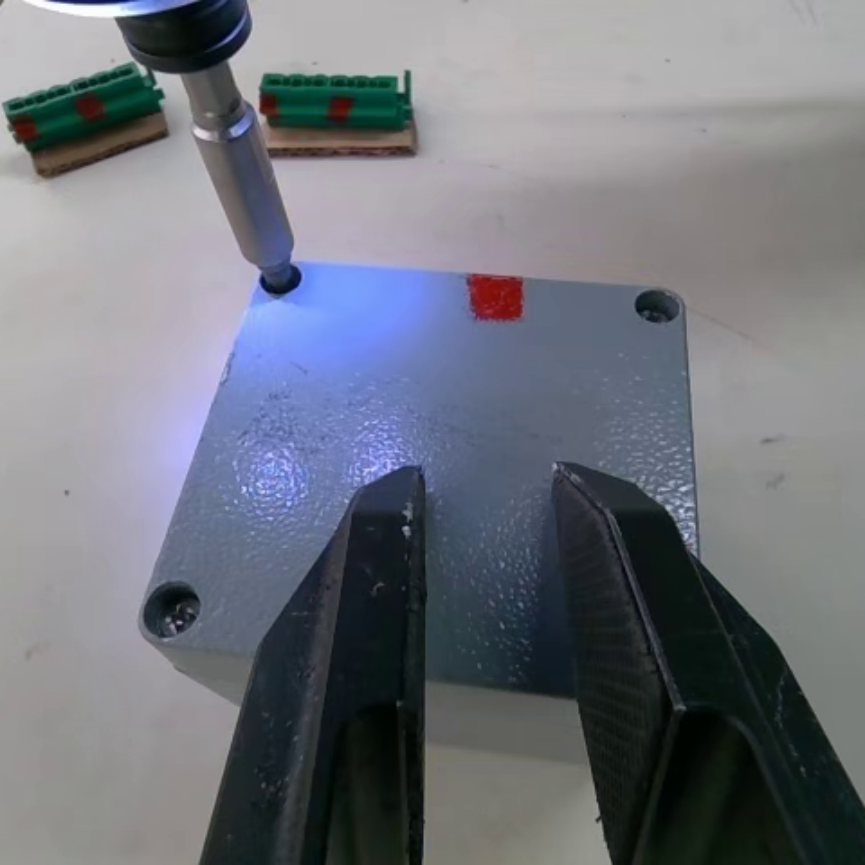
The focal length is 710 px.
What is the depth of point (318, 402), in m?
0.112
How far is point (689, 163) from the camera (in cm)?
22.1
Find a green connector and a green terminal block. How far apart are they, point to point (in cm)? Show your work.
Green connector: pixel (65, 112), depth ~ 21.7 cm
Green terminal block: pixel (294, 100), depth ~ 21.8 cm
Offset in the image plane ~ 7.1 cm
Depth offset = 21.8 - 21.7 = 0.1 cm
Total distance = sqrt(offset in the image plane**2 + depth offset**2) = sqrt(7.1**2 + 0.1**2) = 7.1 cm
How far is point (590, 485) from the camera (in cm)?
9.1
